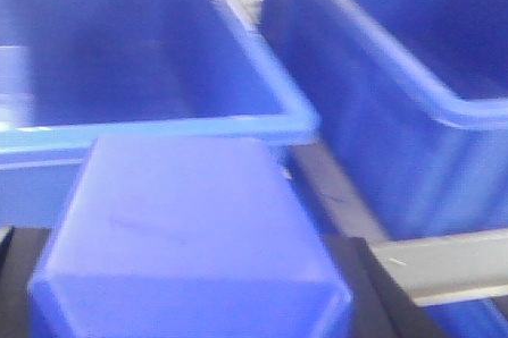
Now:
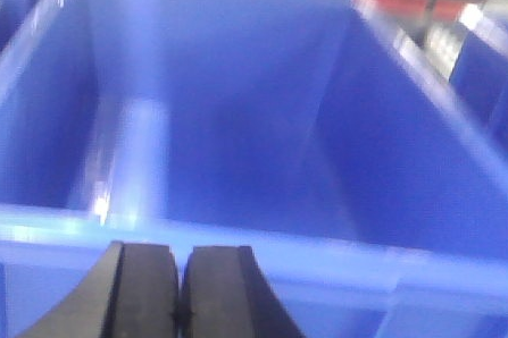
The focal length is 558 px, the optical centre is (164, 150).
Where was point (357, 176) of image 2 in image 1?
[188, 75]
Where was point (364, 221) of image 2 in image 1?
[197, 111]
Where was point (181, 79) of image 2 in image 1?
[31, 14]
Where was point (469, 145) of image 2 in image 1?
[245, 35]
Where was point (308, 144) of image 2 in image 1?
[153, 55]
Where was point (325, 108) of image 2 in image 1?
[162, 21]
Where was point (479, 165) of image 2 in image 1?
[250, 49]
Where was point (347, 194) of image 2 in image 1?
[184, 92]
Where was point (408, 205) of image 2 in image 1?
[219, 90]
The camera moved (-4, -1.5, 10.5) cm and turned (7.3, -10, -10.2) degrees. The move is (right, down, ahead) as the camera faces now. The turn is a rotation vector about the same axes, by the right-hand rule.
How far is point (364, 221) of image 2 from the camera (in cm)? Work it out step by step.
Same point in image 1: (197, 111)
Lens distortion: small
Corrected for the turn = (197, 111) rotated by (-7.3, 10, 10.2) degrees = (297, 197)
Parallax in x = 297 - 364 = -67 px
Pixels from centre = 297 - 164 = 133 px
Depth = (focal length * move right - pixels from centre * move ahead) / parallax = (558 * (-4) - 133 * 10.5) / (-67) = (-2232 - 1396.5) / (-67) = -3628.5 / (-67) = 54.2 cm
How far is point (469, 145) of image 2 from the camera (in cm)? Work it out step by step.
Same point in image 1: (245, 35)
Lens distortion: small
Corrected for the turn = (245, 35) rotated by (-7.3, 10, 10.2) degrees = (359, 129)
Parallax in x = 359 - 469 = -110 px
Pixels from centre = 359 - 164 = 195 px
Depth = (focal length * move right - pixels from centre * move ahead) / parallax = (558 * (-4) - 195 * 10.5) / (-110) = (-2232 - 2047.5) / (-110) = -4279.5 / (-110) = 38.9 cm
